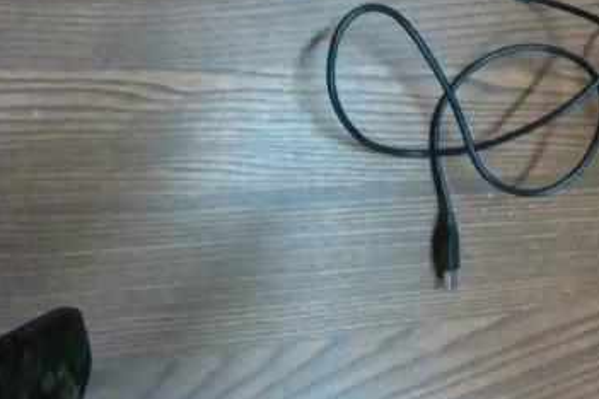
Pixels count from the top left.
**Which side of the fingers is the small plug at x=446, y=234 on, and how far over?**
From here, 2.0 in to the right.

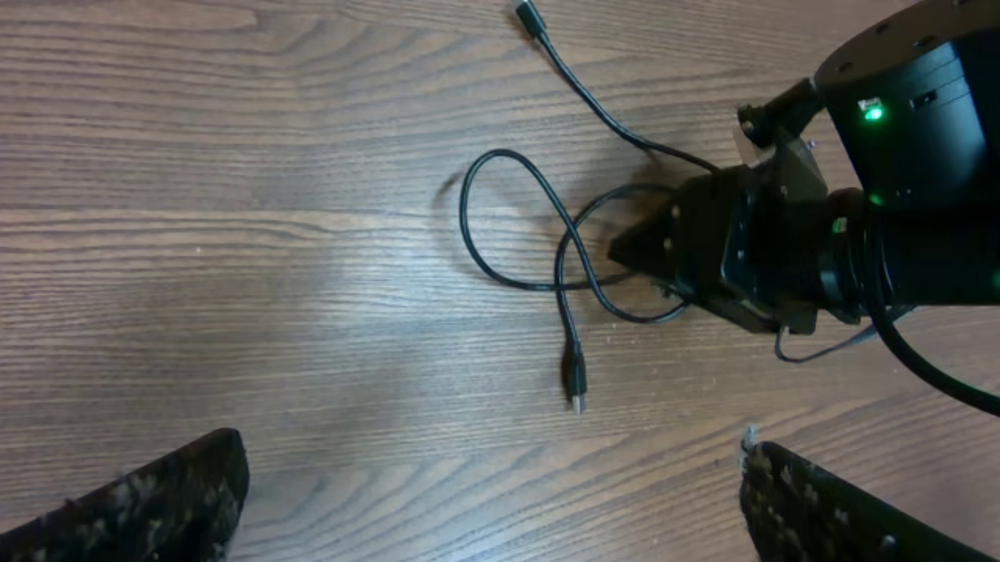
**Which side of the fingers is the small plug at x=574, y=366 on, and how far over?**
From here, 2.0 in to the right.

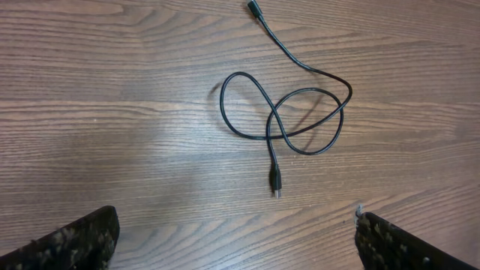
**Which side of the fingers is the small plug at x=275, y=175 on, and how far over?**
From here, 2.0 in to the right.

